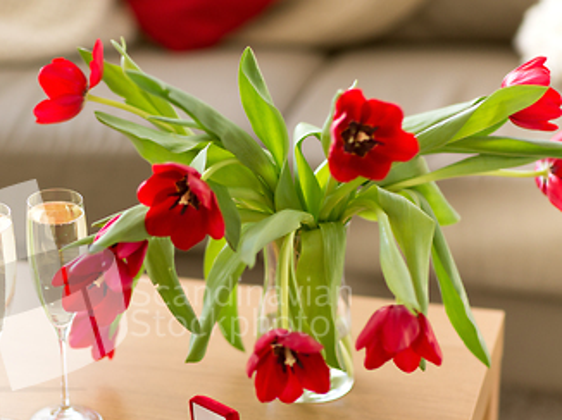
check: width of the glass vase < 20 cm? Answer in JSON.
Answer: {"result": true}
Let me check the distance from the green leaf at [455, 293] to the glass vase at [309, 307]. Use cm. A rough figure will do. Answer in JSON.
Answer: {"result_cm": 12}
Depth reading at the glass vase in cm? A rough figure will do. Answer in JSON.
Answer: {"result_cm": 119}
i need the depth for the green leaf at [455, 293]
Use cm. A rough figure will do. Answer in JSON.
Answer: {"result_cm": 115}
